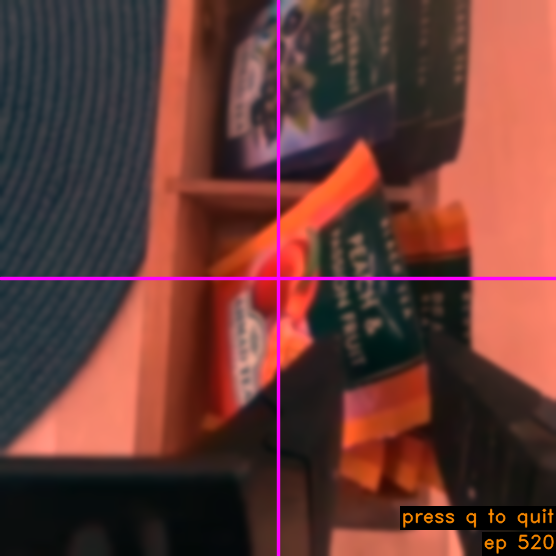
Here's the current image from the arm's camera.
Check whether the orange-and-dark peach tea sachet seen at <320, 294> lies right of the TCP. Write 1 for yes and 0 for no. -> 0
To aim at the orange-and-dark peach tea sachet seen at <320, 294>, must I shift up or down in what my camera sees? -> Up
